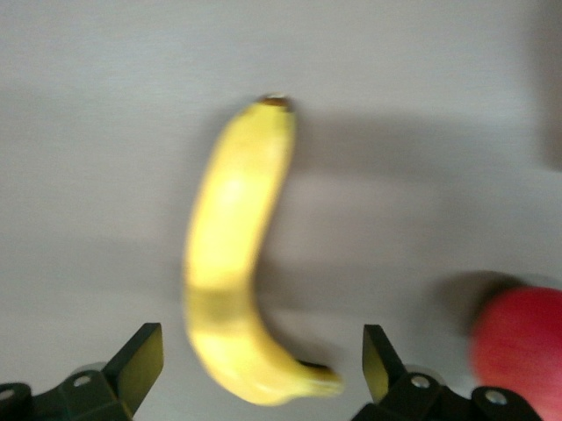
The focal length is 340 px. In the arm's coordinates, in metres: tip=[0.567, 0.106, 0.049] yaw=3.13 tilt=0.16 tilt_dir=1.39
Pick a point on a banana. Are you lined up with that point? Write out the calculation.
Banana: at (239, 354)
Where the gripper would land: (270, 288)
Error right in the image ≈ -0.017 m
Error up in the image ≈ -0.023 m
Image right, in the arm's axes = (cos(yaw), sin(yaw)) = (cos(3.13), sin(3.13)) = (-1.000, 0.012)
Image up, in the arm's axes = (-sin(yaw), cos(yaw)) = (-0.012, -1.000)
Move = error right * image right + error up * image up = -0.017 * (-1.000, 0.012) + (-0.023) * (-0.012, -1.000) = (0.017, 0.023) m
Target = tip + move = (0.567, 0.106) + (0.017, 0.023) = (0.584, 0.129) m
Length of the move = sqrt(0.017^2 + 0.023^2) = 0.029 m
Lined up (within 0.02 m)? 0.029 >= 0.02, so no
